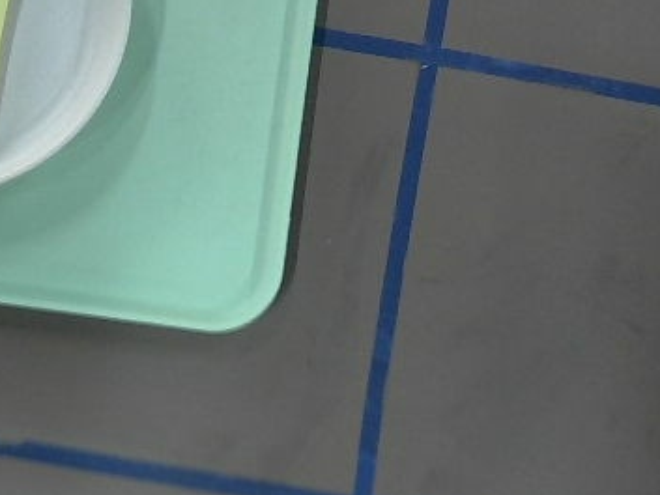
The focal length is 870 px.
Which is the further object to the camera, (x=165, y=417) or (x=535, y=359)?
(x=535, y=359)

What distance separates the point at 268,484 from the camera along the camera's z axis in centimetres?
44.0

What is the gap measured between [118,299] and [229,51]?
0.142 metres

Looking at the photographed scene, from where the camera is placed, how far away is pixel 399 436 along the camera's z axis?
45.2 cm

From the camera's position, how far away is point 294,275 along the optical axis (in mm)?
450

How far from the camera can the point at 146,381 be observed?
0.435 meters

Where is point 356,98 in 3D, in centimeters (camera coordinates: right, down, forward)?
(1.3, -7.9, 46.1)

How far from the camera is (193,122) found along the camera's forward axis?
447mm

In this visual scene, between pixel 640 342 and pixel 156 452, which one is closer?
pixel 156 452

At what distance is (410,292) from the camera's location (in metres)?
0.458

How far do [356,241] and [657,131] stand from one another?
0.563 feet

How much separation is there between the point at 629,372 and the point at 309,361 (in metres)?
0.167

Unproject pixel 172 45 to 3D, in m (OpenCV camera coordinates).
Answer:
(-0.082, -0.106, 0.448)

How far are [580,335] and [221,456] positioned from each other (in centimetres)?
19.7

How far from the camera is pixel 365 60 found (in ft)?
1.521

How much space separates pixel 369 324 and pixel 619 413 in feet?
0.454

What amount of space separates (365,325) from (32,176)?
0.617 feet

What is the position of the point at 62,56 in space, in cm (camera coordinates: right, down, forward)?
(-13.8, -9.9, 43.7)

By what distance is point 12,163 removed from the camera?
1.392 ft

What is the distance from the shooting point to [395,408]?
0.453 m
